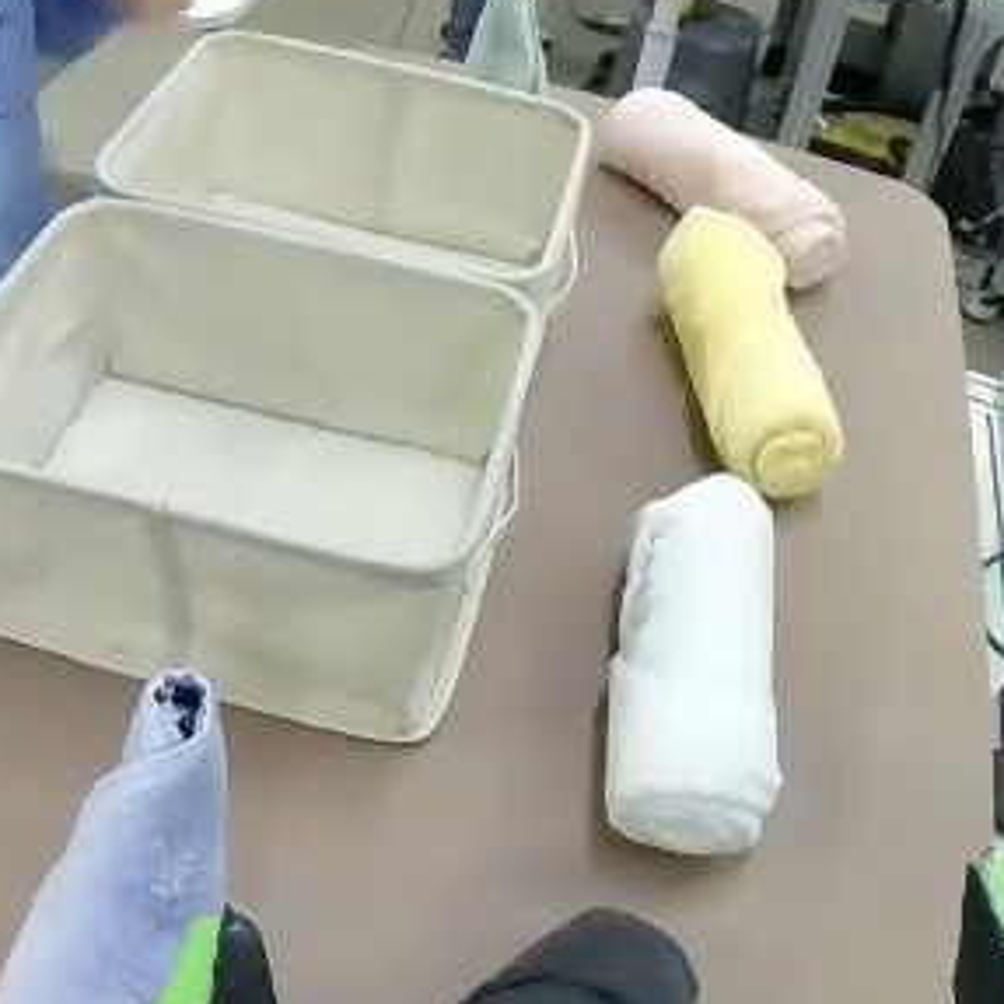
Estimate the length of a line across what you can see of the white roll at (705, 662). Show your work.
True span ≈ 8.1 cm
Endpoints: (613, 662), (771, 662)
Apparent span = 771 − 613 = 158 px
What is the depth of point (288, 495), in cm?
74.5
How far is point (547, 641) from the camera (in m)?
0.710
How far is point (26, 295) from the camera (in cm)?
66.4
